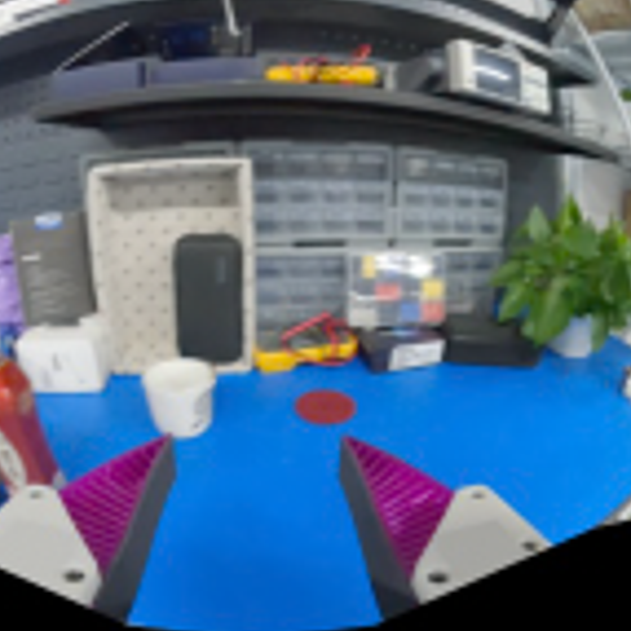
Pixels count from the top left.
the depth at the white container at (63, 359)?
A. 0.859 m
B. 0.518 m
B
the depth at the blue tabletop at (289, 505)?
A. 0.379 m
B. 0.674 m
A
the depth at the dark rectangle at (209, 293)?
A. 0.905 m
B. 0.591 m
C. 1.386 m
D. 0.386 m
B
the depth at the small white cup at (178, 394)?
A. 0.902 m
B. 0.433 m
B
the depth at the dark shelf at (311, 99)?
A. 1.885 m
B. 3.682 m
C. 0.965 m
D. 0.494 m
D
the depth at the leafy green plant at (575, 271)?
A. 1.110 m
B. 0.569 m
B
